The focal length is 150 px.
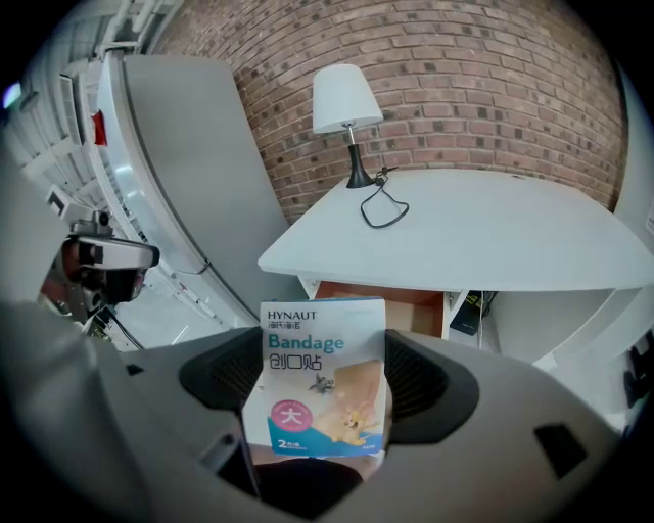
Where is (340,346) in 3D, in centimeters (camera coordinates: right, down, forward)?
(0.8, 5.4, 8.6)

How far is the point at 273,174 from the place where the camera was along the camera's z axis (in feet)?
2.697

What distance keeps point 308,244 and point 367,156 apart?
24.16 inches

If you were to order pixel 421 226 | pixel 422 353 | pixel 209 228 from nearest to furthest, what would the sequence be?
1. pixel 422 353
2. pixel 421 226
3. pixel 209 228

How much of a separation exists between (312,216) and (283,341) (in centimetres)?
35.4

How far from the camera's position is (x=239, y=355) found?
61mm

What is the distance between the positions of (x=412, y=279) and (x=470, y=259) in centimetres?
9.0

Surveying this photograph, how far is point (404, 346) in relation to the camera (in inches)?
2.53

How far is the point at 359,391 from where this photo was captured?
0.081 m

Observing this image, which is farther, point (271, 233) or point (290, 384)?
point (271, 233)

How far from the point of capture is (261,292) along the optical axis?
0.737 meters

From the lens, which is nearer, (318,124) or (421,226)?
(421,226)

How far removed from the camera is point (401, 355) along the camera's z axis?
2.57 inches

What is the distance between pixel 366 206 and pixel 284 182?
2.193ft

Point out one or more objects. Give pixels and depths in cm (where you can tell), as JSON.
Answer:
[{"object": "white lamp", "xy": [343, 103]}, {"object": "small flat bandage packet", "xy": [322, 378], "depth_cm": 8.1}]

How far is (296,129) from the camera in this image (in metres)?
0.633

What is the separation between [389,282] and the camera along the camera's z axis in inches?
7.07

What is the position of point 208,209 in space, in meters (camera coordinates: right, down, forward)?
(-0.441, -0.178, 0.477)
